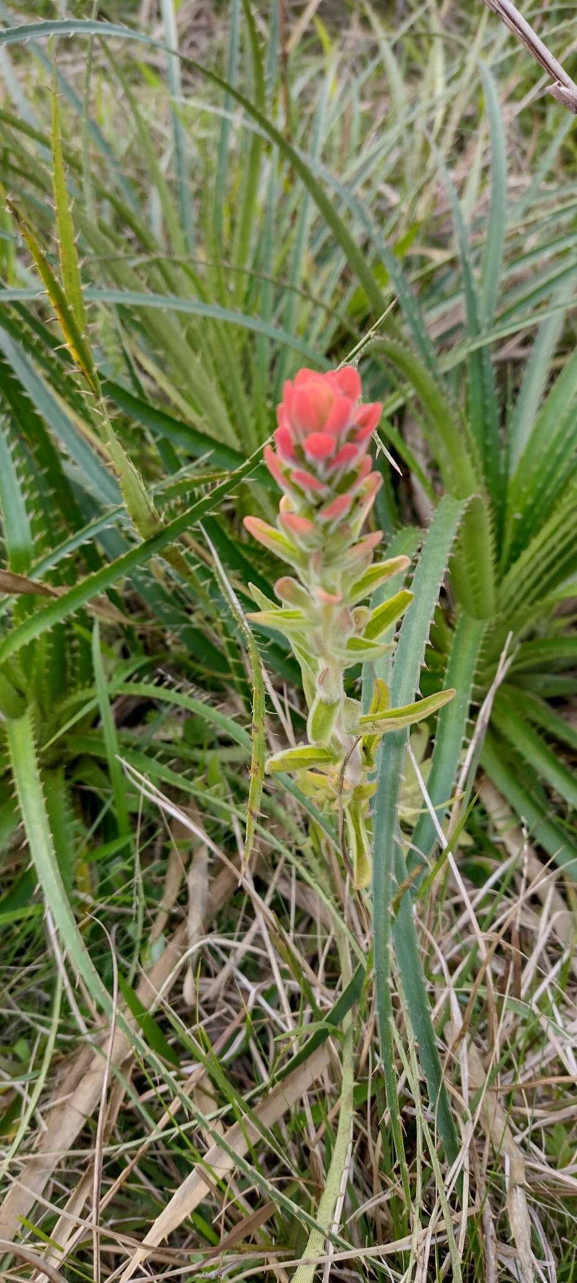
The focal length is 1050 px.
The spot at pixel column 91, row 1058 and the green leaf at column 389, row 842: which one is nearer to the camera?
The green leaf at column 389, row 842.
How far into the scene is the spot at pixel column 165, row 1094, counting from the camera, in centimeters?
Approx. 42.6 cm.
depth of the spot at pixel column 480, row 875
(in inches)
Approx. 19.2 in.
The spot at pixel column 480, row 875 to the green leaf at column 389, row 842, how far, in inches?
Approx. 6.5 in.
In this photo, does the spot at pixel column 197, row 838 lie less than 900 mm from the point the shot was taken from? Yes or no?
Yes.
